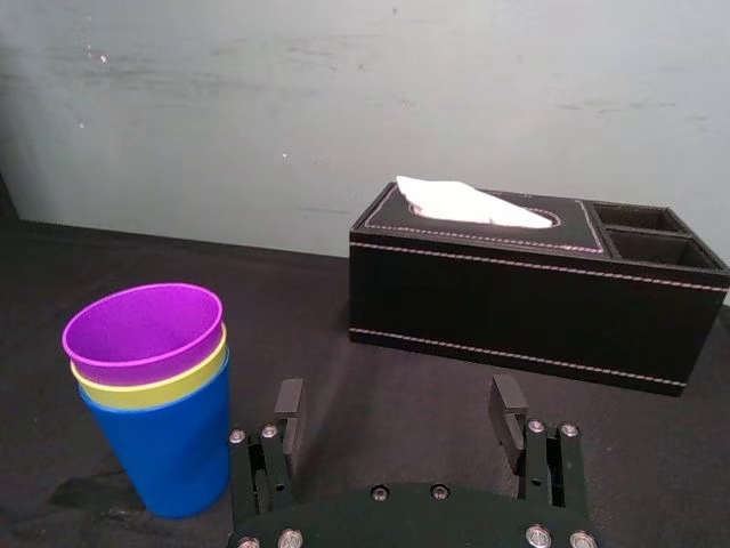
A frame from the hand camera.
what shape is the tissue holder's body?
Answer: It's a long rectangular box.
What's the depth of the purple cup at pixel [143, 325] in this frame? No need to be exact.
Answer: 22 cm.
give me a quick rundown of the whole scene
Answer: A dark cloth-like surface with a plain grey wall behind it. There's a stack of colorful cups on the left and a black tissue box with light stitching and side compartments on the right. The open gripper's two fingers show at the bottom edge.
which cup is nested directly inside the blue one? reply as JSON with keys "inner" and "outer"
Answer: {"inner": "yellow cup", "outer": "blue cup"}
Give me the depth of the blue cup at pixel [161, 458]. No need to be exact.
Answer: 20 cm.
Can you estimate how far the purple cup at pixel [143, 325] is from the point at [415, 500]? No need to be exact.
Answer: 17 cm.
